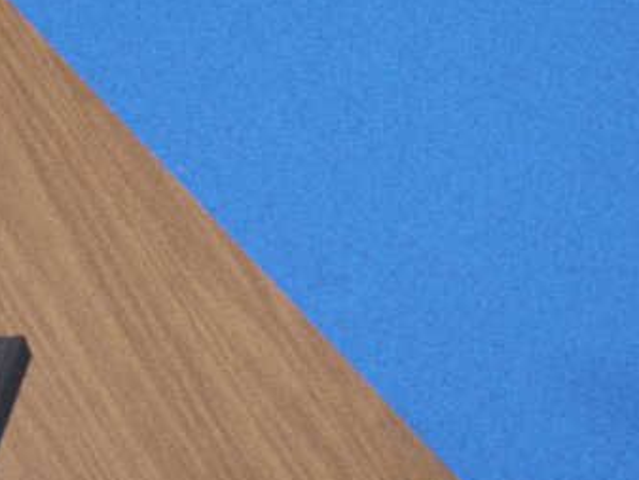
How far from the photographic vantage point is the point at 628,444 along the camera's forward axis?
0.550 ft

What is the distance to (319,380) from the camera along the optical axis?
182 millimetres

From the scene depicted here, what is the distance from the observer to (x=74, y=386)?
188 millimetres

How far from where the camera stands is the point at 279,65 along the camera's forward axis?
0.657 ft

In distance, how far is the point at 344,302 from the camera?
7.20 inches
